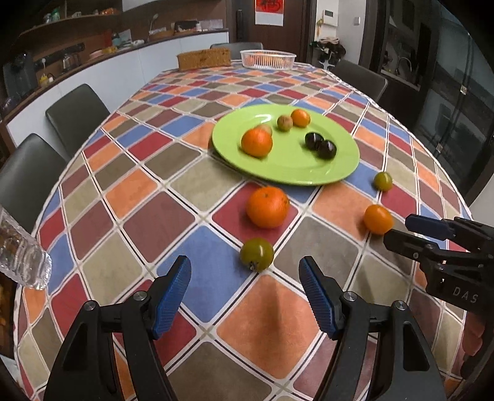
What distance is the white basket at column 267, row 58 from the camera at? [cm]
approximately 61.6 cm
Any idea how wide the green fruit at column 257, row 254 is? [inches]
approximately 1.1 in
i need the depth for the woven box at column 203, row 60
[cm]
approximately 66.8 cm
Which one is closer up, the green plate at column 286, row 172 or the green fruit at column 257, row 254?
the green fruit
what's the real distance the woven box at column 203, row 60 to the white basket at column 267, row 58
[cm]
approximately 29.9 cm
